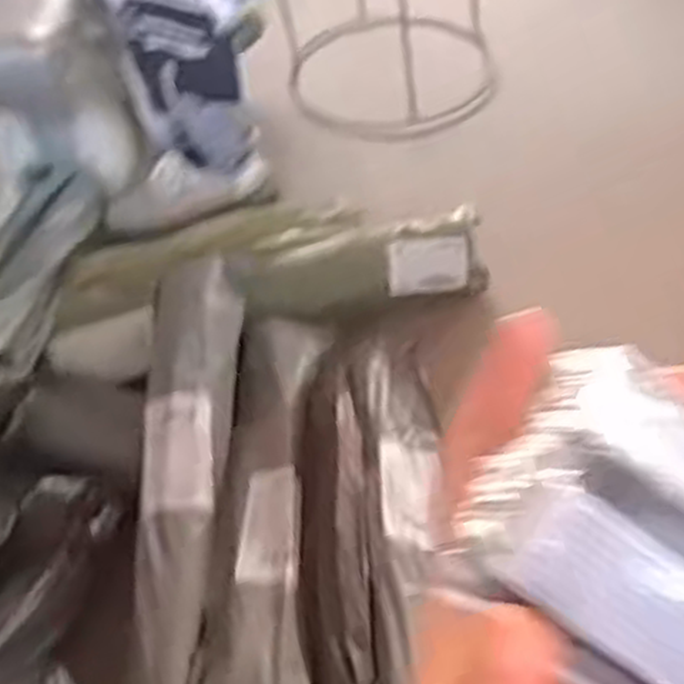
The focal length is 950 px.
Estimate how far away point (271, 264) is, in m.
1.184
